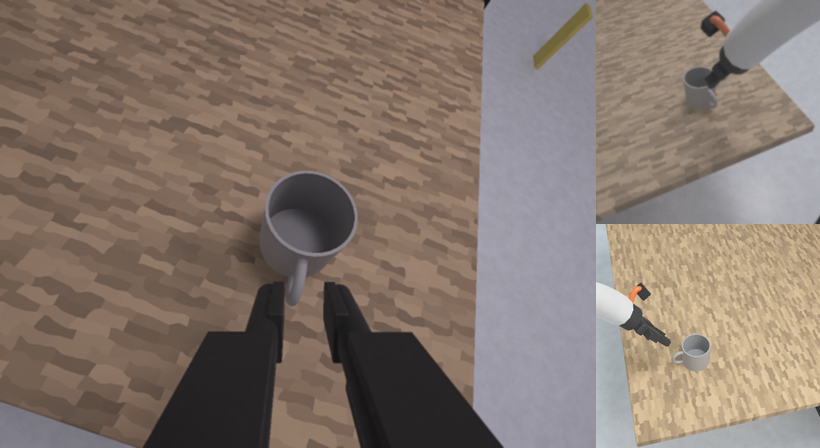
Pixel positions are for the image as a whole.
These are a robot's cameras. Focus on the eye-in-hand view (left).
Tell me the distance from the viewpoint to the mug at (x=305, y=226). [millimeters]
335
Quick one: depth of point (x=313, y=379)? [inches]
10.8
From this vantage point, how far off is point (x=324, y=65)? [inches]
18.2
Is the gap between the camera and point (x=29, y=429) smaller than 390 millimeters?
Nope
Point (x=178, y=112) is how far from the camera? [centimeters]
37.2
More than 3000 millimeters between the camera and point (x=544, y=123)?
Nope
